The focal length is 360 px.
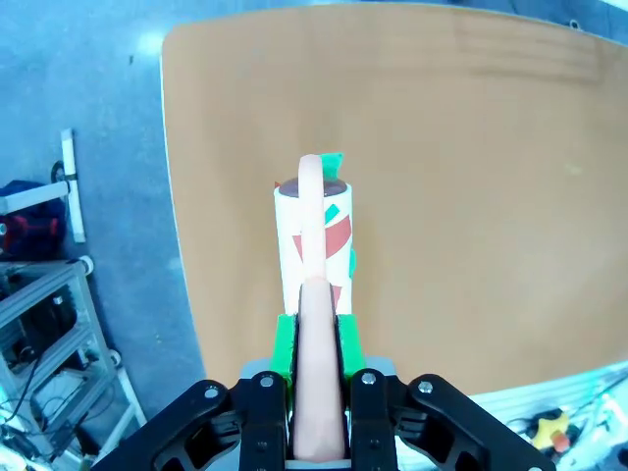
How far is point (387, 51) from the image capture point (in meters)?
0.398

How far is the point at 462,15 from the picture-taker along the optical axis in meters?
0.373

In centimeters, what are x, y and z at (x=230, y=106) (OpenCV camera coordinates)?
(-10.7, -17.3, 42.7)

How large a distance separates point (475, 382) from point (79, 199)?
4.853ft

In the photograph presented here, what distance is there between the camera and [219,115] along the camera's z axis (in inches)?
16.94

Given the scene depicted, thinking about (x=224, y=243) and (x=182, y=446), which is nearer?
(x=182, y=446)

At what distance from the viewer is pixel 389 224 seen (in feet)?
1.504

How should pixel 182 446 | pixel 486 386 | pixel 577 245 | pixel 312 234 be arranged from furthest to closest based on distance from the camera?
1. pixel 486 386
2. pixel 577 245
3. pixel 312 234
4. pixel 182 446

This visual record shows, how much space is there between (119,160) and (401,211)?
3.809 ft

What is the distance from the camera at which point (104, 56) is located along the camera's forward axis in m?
1.081

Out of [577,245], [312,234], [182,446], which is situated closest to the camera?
[182,446]

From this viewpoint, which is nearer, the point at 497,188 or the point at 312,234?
the point at 312,234

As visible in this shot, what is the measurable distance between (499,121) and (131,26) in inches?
51.40

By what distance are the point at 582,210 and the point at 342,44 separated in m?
0.423

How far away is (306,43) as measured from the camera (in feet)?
1.313

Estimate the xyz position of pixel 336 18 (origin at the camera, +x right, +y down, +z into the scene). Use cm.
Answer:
(2.8, -28.1, 38.8)

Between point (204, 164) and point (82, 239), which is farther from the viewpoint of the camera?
point (82, 239)

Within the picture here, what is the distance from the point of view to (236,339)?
51.8 centimetres

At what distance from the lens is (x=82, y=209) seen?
1.250 metres

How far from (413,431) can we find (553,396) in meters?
0.802

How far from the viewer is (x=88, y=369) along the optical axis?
1.275 meters

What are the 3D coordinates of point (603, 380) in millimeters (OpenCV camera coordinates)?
(720, 345, 619)

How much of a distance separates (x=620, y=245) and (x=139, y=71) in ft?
4.839
